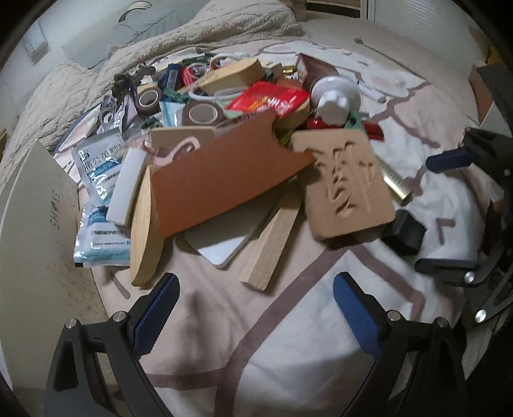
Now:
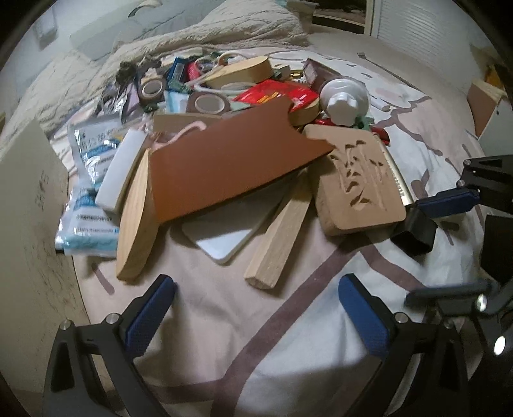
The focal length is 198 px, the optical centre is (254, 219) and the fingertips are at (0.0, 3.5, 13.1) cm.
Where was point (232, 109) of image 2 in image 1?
[225, 117]
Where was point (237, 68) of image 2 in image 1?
[228, 71]
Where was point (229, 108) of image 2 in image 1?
[222, 116]
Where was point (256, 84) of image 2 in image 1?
[248, 87]
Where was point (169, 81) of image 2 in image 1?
[164, 89]
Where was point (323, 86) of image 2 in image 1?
[313, 85]
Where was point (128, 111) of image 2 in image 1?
[127, 123]
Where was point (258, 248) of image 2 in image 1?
[251, 254]
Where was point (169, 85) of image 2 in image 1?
[164, 94]
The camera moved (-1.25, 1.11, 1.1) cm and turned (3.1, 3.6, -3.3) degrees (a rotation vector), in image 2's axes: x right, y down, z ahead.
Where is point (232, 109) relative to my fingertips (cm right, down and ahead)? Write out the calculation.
Same point in image 1: (225, 117)
Lens distortion: too large to triangulate
Estimated depth: about 15.8 cm
Right of the camera: about -2.0 cm
Down from the camera: about -10.0 cm
From the fingertips = (right, down, depth) - fingertips = (-2.0, -10.0, 15.8) - (0.0, 3.5, 13.1) = (-2.0, -13.5, 2.7) cm
Would the fingertips close on that exact spot? no
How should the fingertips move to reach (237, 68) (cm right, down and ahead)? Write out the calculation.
Same point in image 1: (228, 71)
Lens distortion: too large to triangulate
Estimated depth: about 17.5 cm
Right of the camera: about -1.9 cm
Down from the camera: about -17.2 cm
From the fingertips = (right, down, depth) - fingertips = (-1.9, -17.2, 17.5) - (0.0, 3.5, 13.1) = (-1.9, -20.7, 4.4) cm
Would the fingertips close on that exact spot? no
